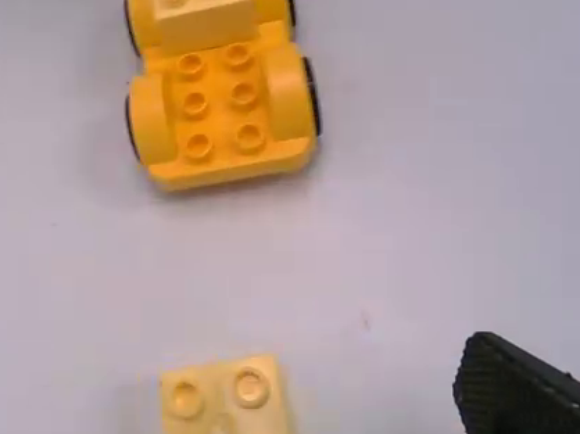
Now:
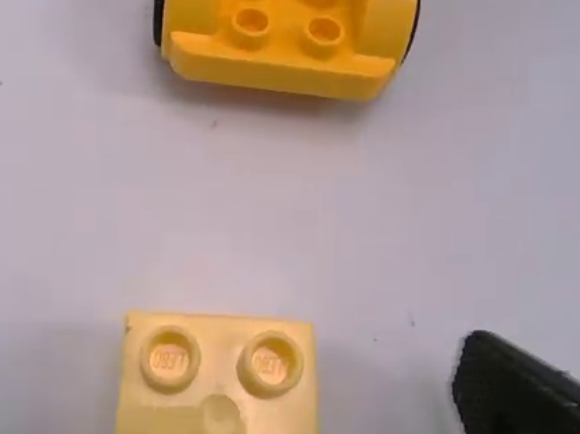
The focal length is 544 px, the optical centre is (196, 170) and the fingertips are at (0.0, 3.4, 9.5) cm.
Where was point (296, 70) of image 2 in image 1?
[240, 166]
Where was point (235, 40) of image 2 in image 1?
[191, 160]
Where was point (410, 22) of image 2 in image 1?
[308, 106]
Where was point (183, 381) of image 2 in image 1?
[196, 411]
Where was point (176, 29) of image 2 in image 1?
[150, 163]
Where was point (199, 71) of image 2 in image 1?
[174, 185]
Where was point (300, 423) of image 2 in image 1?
[275, 421]
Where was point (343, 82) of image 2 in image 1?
[277, 163]
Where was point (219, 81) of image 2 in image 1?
[193, 185]
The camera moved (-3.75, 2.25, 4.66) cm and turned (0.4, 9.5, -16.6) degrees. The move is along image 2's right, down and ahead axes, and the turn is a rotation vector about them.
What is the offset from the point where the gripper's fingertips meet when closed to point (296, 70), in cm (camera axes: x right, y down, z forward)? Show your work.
Match in image 1: (240, 166)
Lens distortion: small
With the camera's turn undone = (240, 166) rotated by (-0.4, -9.5, 16.6) degrees = (150, 169)
Parallax in x = 150 - 296 = -146 px
Pixels from centre = 150 - 196 = -46 px
Depth = (focal length × move right - pixels from centre × move ahead) / parallax = (544 × (-3.75) - (-46) × 4.66) / (-146) = (-2040 - (-214.36)) / (-146) = -1825.64 / (-146) = 12.5 cm
Right of the camera = (x - centre x) × depth / focal length = (296 - 196) × 12.5 / 544 = 2.3 cm
Down from the camera = (y - centre y) × depth / focal length = (70 - 170) × 12.5 / 544 = -2.3 cm
Offset = (right, down, depth) - fingertips = (2.3, -2.3, 12.5) - (0.0, 3.4, 9.5) = (2.3, -5.7, 3.0) cm
Between the fingers? no
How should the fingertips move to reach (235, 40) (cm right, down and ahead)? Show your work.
Match in image 1: (191, 160)
Lens distortion: small
With the camera's turn undone = (191, 160) rotated by (-0.4, -9.5, 16.6) degrees = (104, 149)
Parallax in x = 104 - 235 = -131 px
Pixels from centre = 104 - 196 = -92 px
Depth = (focal length × move right - pixels from centre × move ahead) / parallax = (544 × (-3.75) - (-92) × 4.66) / (-131) = (-2040 - (-428.72)) / (-131) = -1611.28 / (-131) = 12.3 cm
Right of the camera = (x - centre x) × depth / focal length = (235 - 196) × 12.3 / 544 = 0.9 cm
Down from the camera = (y - centre y) × depth / focal length = (40 - 170) × 12.3 / 544 = -2.9 cm
Offset = (right, down, depth) - fingertips = (0.9, -2.9, 12.3) - (0.0, 3.4, 9.5) = (0.9, -6.3, 2.8) cm
Between the fingers? no
